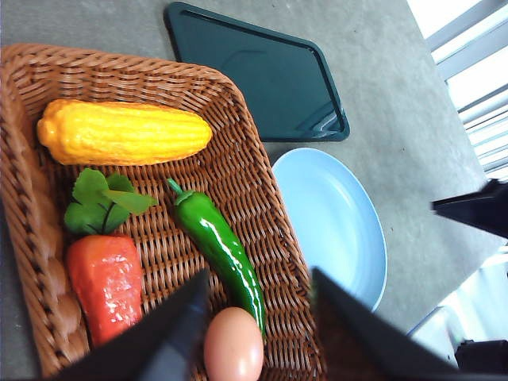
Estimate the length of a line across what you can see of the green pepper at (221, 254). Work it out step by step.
Actual size ≈ 3.1 cm
Opposite edges: (210, 262), (241, 242)
Apparent size = sqrt((241 - 210)^2 + (262 - 242)^2) = 37 px
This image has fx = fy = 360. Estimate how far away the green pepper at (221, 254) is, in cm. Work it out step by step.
Depth = focal length * actual size / apparent size = 360 * 3.1 / 37 = 30.2 cm
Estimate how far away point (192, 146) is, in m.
0.30
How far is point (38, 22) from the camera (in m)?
0.30
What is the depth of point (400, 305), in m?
0.49
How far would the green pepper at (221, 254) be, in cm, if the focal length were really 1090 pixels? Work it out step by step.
Depth = focal length * actual size / apparent size = 1090 * 3.1 / 37 = 91.3 cm
